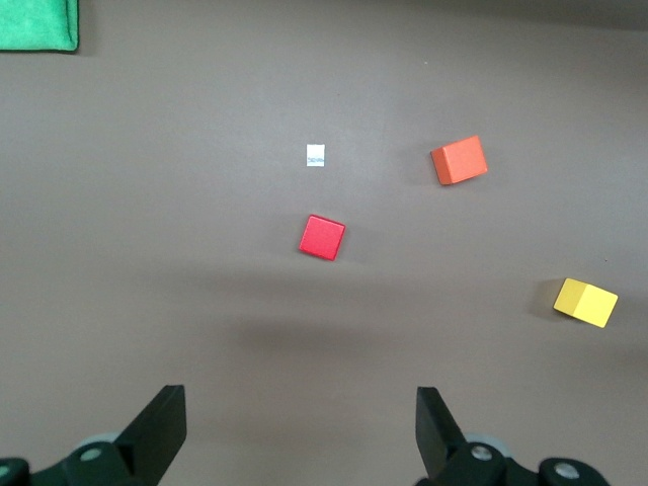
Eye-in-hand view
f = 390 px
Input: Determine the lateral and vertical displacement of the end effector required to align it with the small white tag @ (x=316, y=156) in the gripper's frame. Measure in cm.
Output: It's 0.5 cm to the left and 15.3 cm up in the gripper's frame.
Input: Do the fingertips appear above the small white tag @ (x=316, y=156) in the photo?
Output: No.
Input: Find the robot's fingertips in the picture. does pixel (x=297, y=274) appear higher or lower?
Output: Pixel (x=297, y=274) is higher in the picture.
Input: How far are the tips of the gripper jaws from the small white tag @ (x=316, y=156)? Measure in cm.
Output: About 41.3 cm straight-line.
